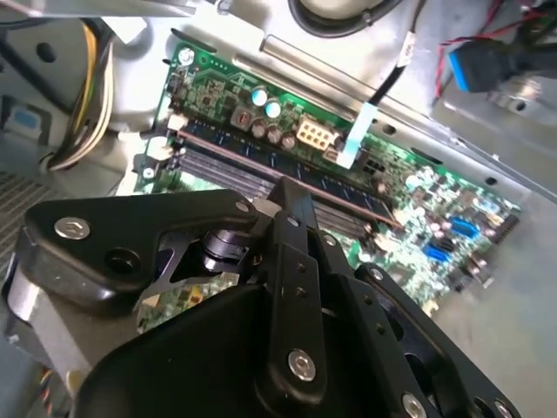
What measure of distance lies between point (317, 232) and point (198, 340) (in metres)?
0.067

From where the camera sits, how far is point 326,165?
212 millimetres

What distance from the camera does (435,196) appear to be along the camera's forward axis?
0.228 meters

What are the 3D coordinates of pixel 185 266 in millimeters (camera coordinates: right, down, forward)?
(-28, 17, 103)

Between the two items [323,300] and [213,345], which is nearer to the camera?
[213,345]

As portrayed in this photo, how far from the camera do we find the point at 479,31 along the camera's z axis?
19.3cm

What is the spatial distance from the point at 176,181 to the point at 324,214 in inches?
3.81

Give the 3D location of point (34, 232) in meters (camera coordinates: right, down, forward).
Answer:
(-0.046, 0.005, 0.064)

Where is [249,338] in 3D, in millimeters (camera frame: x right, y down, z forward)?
(-6, 27, 72)

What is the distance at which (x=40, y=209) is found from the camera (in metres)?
0.070

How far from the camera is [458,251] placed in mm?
251

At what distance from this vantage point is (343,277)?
9.8 cm

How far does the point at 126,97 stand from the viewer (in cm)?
19.9

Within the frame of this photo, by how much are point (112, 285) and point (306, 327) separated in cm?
3.9

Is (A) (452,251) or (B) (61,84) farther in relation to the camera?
(A) (452,251)

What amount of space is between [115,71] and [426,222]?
217 mm

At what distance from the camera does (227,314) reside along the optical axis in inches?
2.99

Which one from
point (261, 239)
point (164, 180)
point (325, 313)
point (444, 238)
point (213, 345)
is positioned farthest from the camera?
point (444, 238)

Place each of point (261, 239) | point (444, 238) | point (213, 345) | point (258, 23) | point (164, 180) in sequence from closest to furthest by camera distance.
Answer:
point (213, 345) < point (261, 239) < point (258, 23) < point (164, 180) < point (444, 238)

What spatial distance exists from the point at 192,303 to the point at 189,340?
20.5 cm

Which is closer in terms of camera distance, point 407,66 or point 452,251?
point 407,66

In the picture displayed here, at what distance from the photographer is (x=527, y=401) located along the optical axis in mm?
194

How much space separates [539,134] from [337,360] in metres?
0.123
